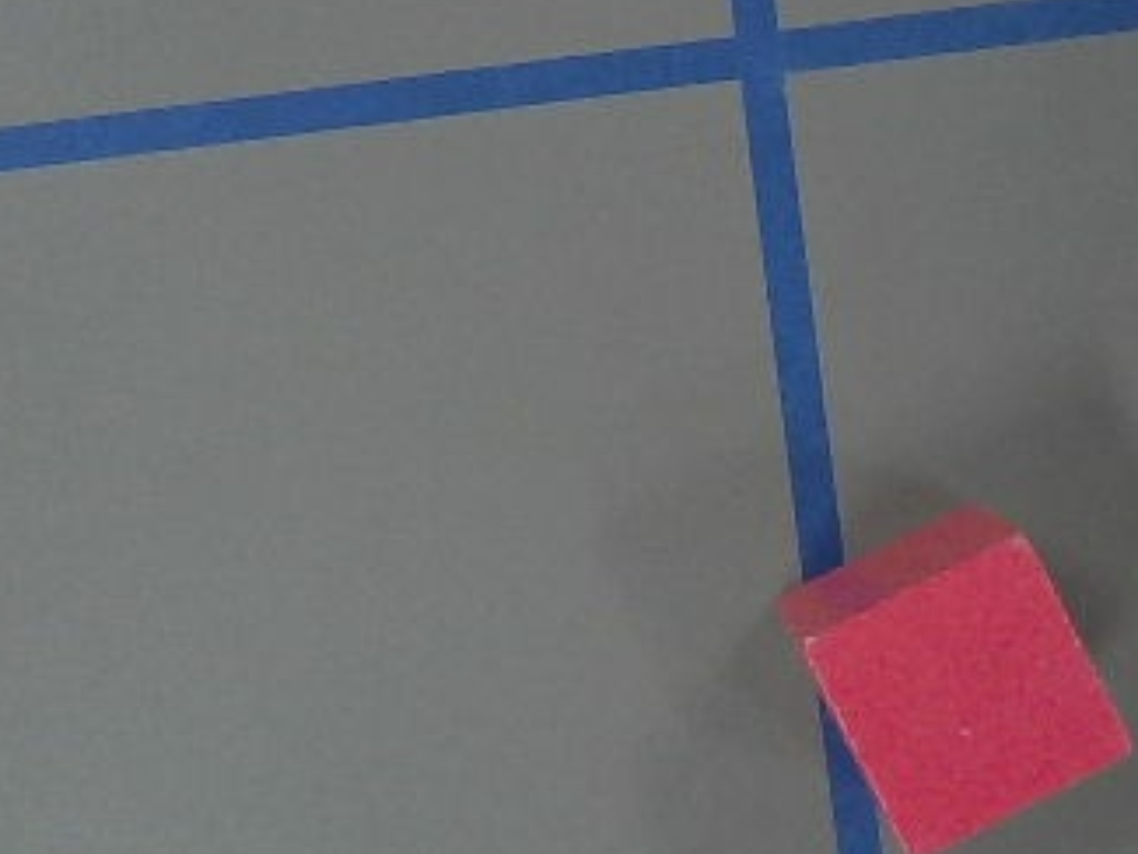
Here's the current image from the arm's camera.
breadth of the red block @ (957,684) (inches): 2.0
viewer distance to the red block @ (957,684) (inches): 13.1
